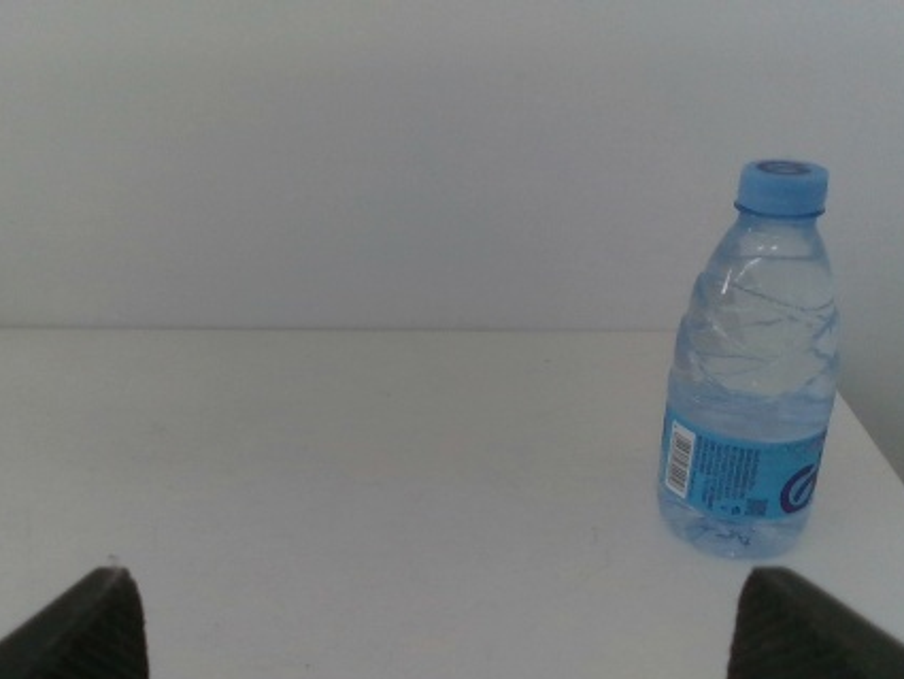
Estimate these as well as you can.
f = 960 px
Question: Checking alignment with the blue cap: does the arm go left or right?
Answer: right

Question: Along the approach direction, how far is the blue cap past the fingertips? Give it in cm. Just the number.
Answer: 25

